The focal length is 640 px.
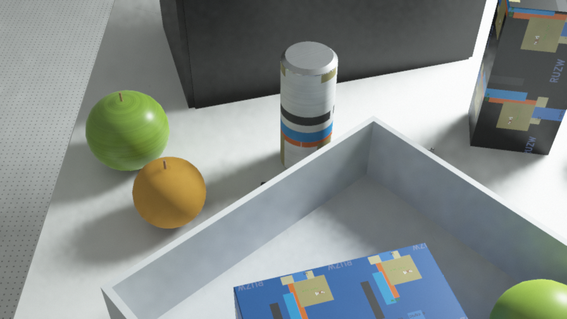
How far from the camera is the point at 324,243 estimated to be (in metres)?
0.595

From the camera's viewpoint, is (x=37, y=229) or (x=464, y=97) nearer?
(x=464, y=97)

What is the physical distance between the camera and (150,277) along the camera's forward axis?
499mm

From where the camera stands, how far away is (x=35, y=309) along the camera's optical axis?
0.545m

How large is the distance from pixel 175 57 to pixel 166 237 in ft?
0.872

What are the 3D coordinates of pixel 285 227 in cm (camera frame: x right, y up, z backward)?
(0.2, -6.4, -60.4)

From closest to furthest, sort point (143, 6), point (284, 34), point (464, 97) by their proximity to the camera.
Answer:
point (284, 34) → point (464, 97) → point (143, 6)

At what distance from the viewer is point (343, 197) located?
0.638 m

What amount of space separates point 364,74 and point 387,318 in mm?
390

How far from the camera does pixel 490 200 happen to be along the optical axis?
544mm

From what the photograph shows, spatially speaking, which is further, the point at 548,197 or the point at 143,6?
the point at 143,6

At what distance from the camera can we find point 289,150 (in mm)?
644

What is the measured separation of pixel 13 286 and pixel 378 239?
1069 millimetres

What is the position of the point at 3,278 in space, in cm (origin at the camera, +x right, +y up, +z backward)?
(-62.0, -26.4, -141.3)

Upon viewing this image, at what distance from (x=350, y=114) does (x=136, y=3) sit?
0.381 m

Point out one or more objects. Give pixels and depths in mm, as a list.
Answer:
- can (306,100): 592 mm

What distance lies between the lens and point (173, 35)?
751mm

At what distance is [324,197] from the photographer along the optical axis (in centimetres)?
62.6
